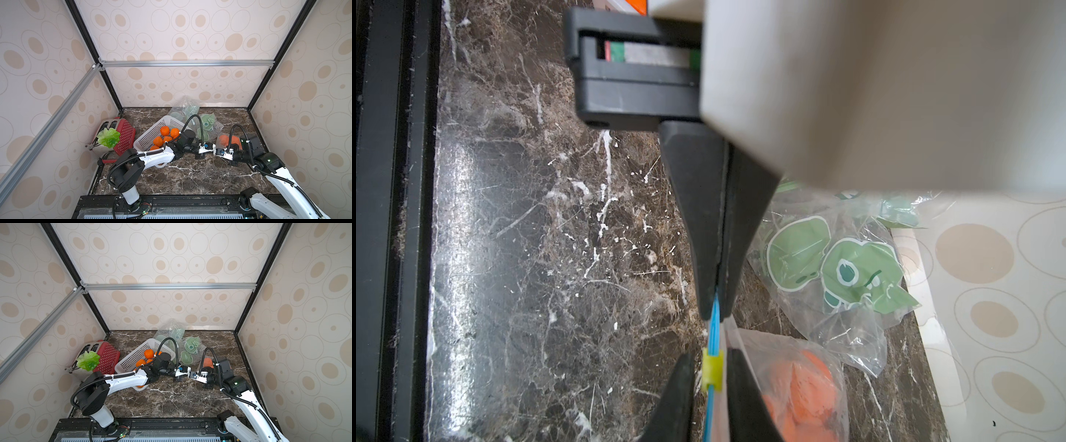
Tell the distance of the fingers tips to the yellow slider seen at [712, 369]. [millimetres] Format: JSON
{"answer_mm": 7}
